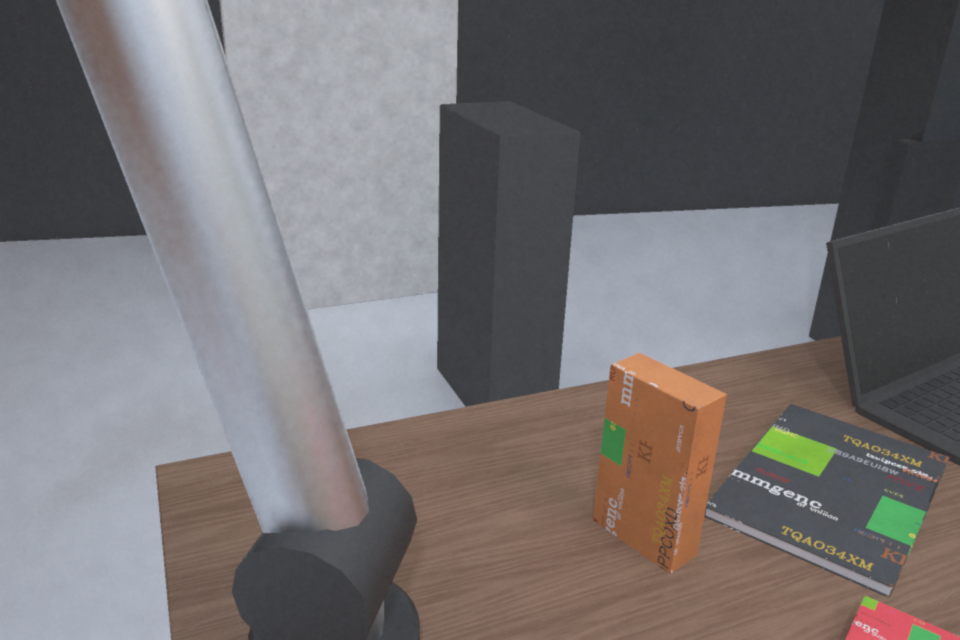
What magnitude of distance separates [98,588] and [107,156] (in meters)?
2.462

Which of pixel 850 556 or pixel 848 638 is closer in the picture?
pixel 848 638

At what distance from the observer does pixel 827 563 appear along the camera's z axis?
0.699 meters

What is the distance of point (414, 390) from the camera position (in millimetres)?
2623

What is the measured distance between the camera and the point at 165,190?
426 mm

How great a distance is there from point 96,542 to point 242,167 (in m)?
1.790

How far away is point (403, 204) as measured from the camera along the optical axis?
313.4 centimetres

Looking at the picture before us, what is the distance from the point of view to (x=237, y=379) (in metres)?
0.467

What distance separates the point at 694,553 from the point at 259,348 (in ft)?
1.440

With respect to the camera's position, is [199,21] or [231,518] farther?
[231,518]

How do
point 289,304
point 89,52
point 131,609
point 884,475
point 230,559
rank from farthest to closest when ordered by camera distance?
point 131,609
point 884,475
point 230,559
point 289,304
point 89,52

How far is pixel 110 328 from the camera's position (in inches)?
116.52

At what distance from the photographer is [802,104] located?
4394mm

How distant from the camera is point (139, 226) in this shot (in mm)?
3844

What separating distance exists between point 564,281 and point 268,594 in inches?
71.50

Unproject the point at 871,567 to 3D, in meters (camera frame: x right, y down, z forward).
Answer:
(0.332, 0.210, 0.688)

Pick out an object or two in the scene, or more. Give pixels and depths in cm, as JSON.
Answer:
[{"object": "book", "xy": [832, 496], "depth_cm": 77.6}]

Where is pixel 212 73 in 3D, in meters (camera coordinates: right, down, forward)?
(-0.140, -0.129, 0.424)
